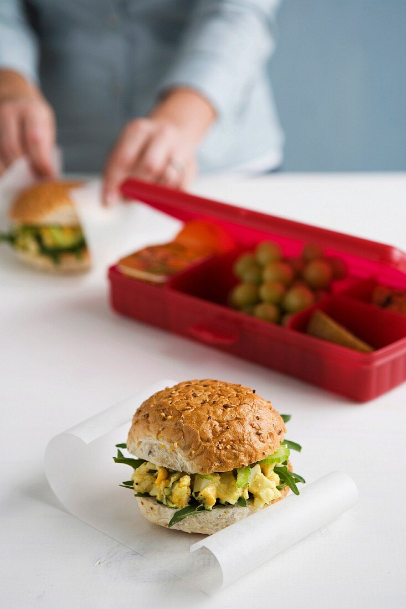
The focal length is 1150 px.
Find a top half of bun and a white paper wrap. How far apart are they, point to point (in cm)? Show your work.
Top half of bun: at (205, 427), depth ≈ 69.3 cm
White paper wrap: at (174, 548), depth ≈ 69.4 cm
Gap across the image ≈ 7.5 cm
Depth gap = 69.4 - 69.3 = 0.1 cm
Distance = sqrt(gap across the image^2 + depth gap^2) = sqrt(7.5^2 + 0.1^2) = 7.5 cm
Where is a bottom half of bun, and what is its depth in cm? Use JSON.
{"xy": [200, 518], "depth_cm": 68.8}
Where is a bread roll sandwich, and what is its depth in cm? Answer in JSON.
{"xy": [207, 455], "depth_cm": 68.1}
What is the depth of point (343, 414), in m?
0.846
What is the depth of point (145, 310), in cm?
102.5
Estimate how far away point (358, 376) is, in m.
0.852
